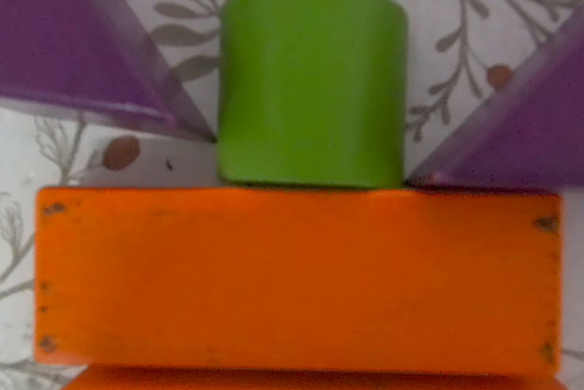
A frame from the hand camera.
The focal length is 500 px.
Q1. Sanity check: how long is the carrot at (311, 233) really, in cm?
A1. 8.8

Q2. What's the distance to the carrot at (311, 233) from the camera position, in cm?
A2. 8.4

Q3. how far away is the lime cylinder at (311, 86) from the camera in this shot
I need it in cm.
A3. 8.2

